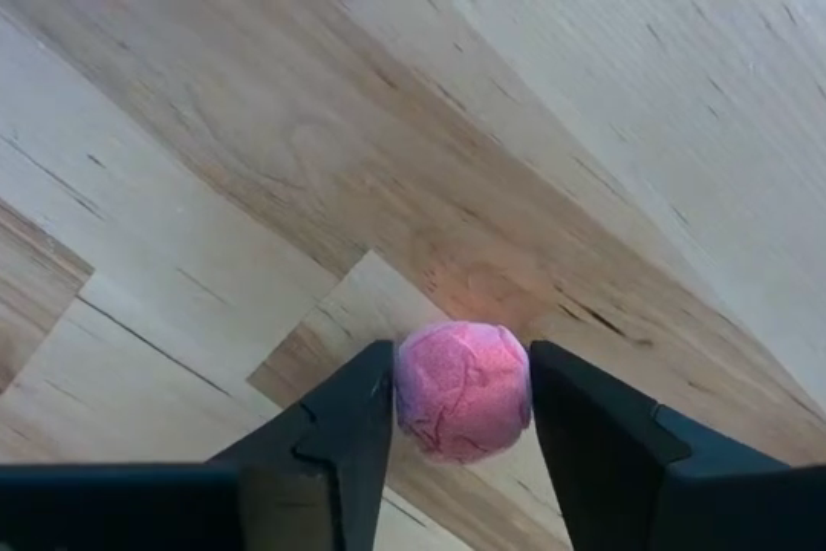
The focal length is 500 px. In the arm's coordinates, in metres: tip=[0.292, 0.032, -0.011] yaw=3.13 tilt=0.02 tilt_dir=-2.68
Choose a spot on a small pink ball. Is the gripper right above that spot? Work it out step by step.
Small pink ball: pixel (462, 389)
Going straight down, the gripper lands at: (472, 366)
Gap right in the picture ≈ -0.003 m
Gap up in the picture ≈ 0.004 m
Picture right, in the arm's axes = (cos(yaw), sin(yaw)) = (cos(3.13), sin(3.13)) = (-1.000, 0.012)
Picture up, in the arm's axes = (-sin(yaw), cos(yaw)) = (-0.012, -1.000)
Move = gap right × picture right + gap up × picture up = -0.003 × (-1.000, 0.012) + 0.004 × (-0.012, -1.000) = (0.003, -0.004) m
New position = tip + move = (0.292, 0.032) + (0.003, -0.004) = (0.295, 0.028) m
Distance to move = √(0.003² + (-0.004)²) = 0.005 m
Lined up (within 0.02 m)? 0.005 < 0.02, so yes
